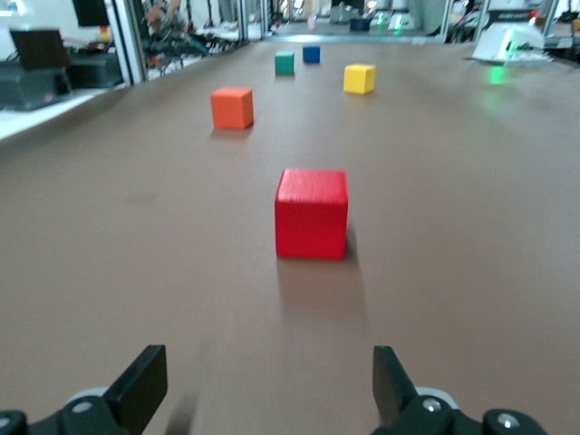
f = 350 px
[request] With +z pointing forward from the camera, does the orange block at [232, 103] have the lesser z coordinate compared with the red block at [311, 207]?
[reply] No.
[request] Were the orange block at [232, 103] moved across to the gripper's other side, would it appear left of the gripper in the image?
[reply] No.
[request] Should the photographer's focus distance for the red block at [311, 207] be set farther or nearer compared with that for the orange block at [232, 103]?
[reply] Nearer.
